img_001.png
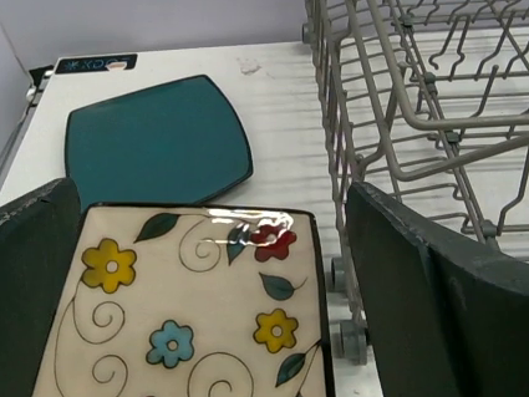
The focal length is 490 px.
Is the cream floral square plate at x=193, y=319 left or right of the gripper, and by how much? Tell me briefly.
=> Maybe 0.8 inches left.
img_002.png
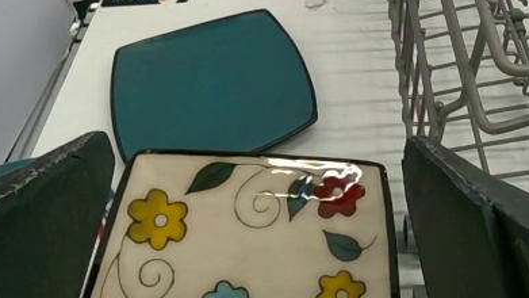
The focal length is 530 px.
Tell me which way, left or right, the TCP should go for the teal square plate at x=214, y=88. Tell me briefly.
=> Left, no doubt.
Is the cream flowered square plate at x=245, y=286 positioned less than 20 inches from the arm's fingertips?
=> yes
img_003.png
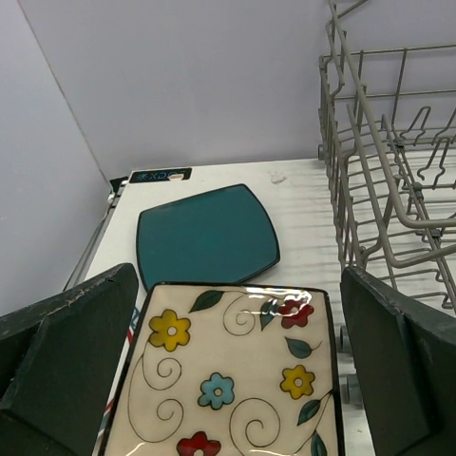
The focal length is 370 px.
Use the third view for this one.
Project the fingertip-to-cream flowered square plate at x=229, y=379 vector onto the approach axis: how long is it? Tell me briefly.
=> About 1.5 inches, forward only.
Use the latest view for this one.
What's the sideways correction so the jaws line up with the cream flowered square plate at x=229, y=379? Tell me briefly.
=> Maybe 0.6 inches left.
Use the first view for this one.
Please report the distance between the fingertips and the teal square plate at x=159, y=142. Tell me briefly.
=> Looks like 14.6 inches.
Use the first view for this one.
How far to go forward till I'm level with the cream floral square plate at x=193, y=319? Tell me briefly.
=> Estimated 1.9 inches.
